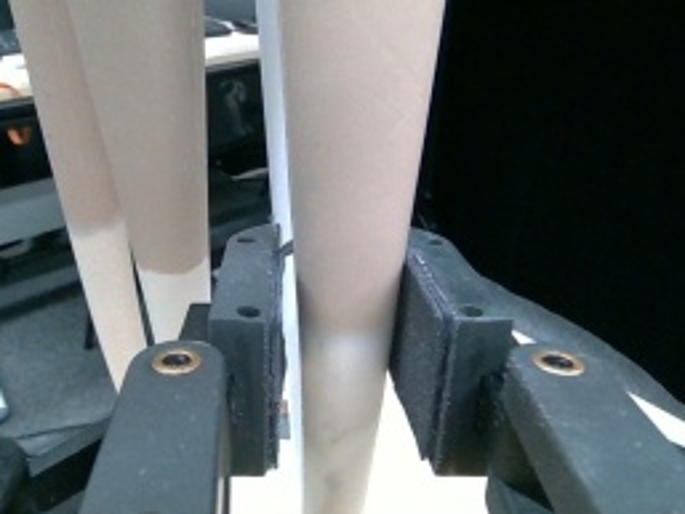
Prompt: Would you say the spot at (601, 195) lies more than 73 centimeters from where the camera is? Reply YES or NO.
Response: YES

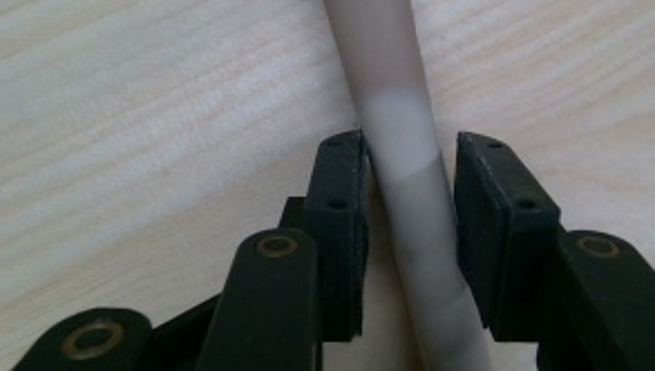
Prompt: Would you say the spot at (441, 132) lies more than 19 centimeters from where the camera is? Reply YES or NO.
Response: NO

